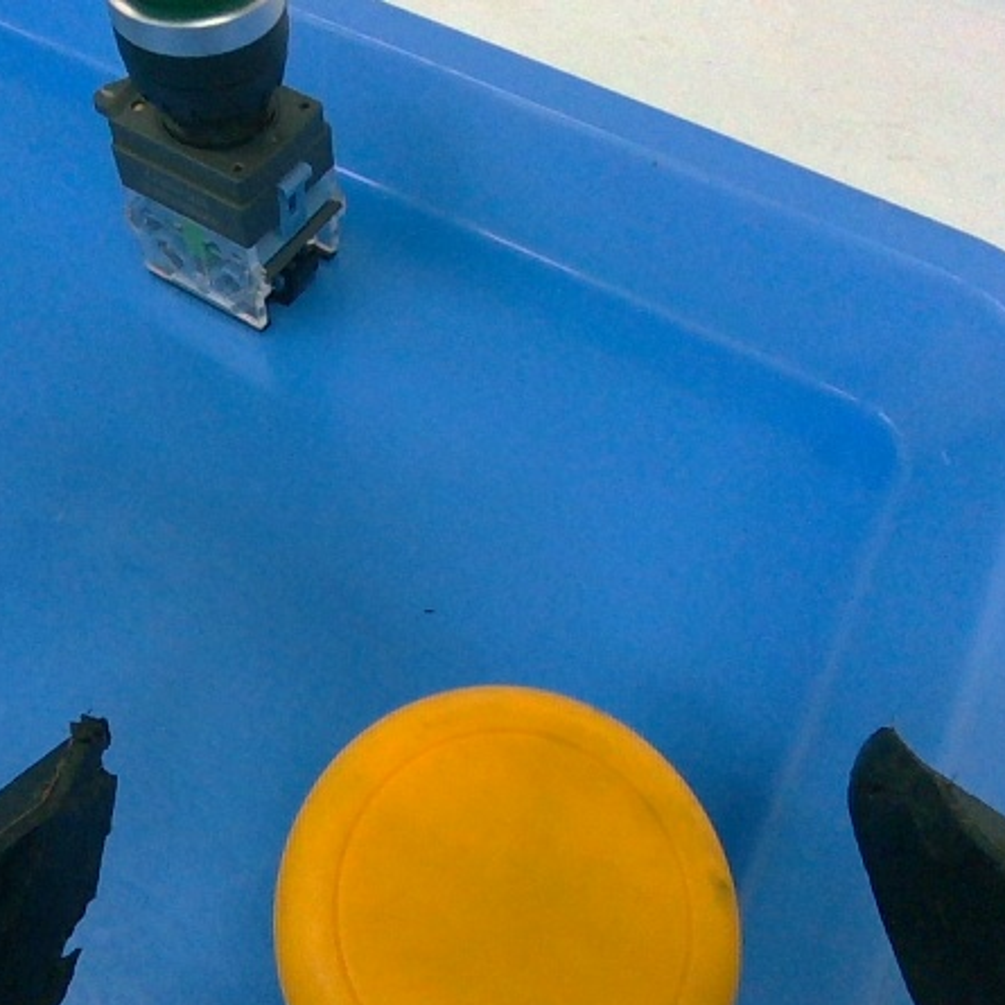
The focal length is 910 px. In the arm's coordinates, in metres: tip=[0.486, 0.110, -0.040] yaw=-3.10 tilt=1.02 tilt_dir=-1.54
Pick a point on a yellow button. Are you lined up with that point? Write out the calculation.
Yellow button: at (504, 884)
Spot straight below the gripper: (475, 772)
Error right in the image ≈ 0.000 m
Error up in the image ≈ -0.015 m
Image right, in the arm's axes = (cos(yaw), sin(yaw)) = (cos(-3.10), sin(-3.10)) = (-0.999, -0.042)
Image up, in the arm's axes = (-sin(yaw), cos(yaw)) = (0.042, -0.999)
Move = error right × image right + error up × image up = 0.000 × (-0.999, -0.042) + (-0.015) × (0.042, -0.999) = (-0.001, 0.015) m
Goal = tip + move = (0.486, 0.110) + (-0.001, 0.015) = (0.485, 0.125) m
Distance to move = √((-0.001)² + 0.015²) = 0.015 m
Lined up (within 0.02 m)? 0.015 < 0.02, so yes
